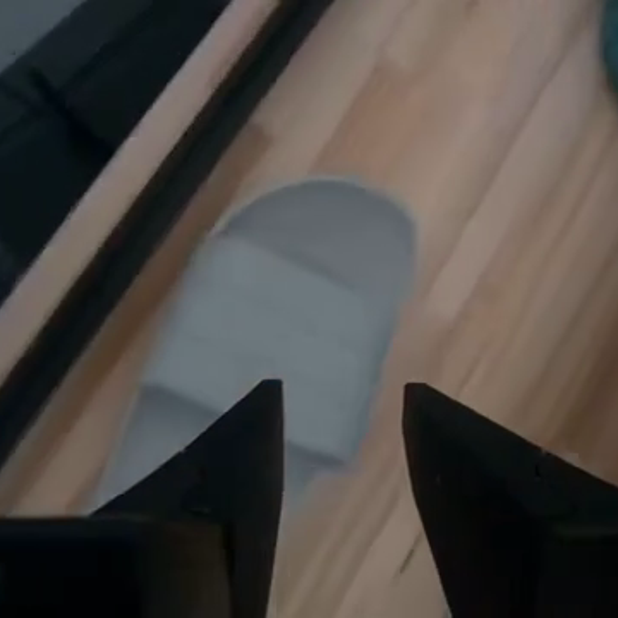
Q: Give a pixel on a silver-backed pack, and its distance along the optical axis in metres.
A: not in view
